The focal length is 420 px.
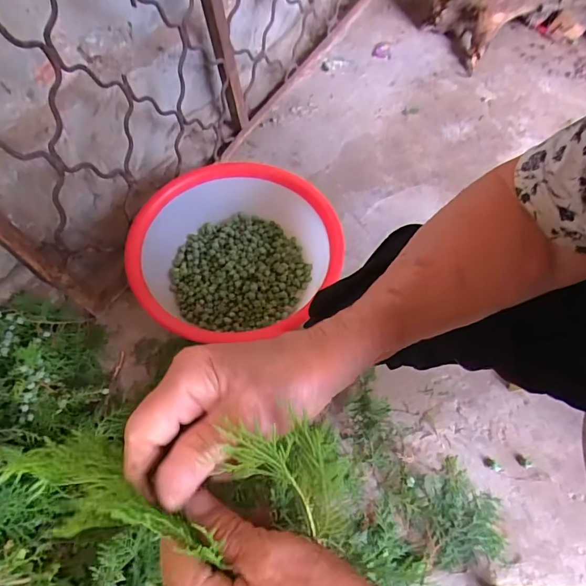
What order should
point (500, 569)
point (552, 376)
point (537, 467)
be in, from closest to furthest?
point (552, 376), point (500, 569), point (537, 467)

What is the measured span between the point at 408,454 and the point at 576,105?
1.042 meters

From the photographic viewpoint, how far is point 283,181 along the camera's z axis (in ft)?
2.597

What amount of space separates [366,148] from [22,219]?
725mm

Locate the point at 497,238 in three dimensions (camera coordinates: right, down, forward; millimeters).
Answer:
(135, -36, 273)

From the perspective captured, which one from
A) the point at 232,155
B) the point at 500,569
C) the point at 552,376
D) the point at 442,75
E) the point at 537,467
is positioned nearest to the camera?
the point at 552,376

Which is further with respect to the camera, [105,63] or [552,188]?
[105,63]

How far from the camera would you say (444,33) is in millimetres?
1197

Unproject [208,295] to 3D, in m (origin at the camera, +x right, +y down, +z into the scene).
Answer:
(-0.157, 0.004, 0.769)

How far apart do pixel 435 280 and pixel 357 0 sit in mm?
1283

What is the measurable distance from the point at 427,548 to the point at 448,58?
1233 mm

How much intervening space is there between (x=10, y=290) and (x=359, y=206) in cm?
67.7

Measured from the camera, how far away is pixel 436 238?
274mm

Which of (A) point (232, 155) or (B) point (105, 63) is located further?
(A) point (232, 155)

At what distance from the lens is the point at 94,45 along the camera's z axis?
69.0 cm

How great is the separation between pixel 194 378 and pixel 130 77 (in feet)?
2.419

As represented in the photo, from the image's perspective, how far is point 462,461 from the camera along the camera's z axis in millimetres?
665

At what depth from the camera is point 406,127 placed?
1.032 m

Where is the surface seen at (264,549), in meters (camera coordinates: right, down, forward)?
(-0.013, 0.115, 0.187)

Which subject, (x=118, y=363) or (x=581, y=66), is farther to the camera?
(x=581, y=66)

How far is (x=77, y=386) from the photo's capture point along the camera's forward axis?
2.210ft

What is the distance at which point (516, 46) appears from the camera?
1230mm

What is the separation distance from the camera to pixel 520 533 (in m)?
0.615
